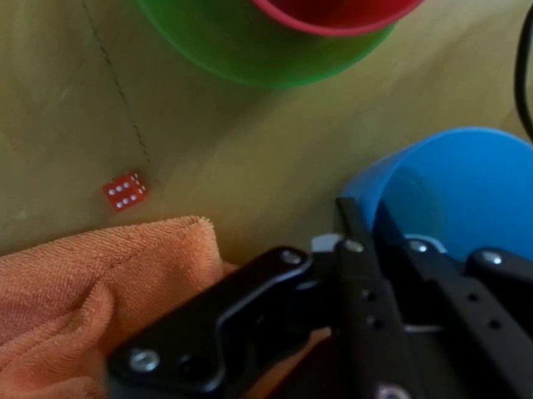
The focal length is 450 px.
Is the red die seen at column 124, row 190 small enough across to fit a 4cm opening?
yes
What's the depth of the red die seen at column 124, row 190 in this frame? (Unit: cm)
approximately 22.0cm
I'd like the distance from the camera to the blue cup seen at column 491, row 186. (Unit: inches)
approximately 7.4in
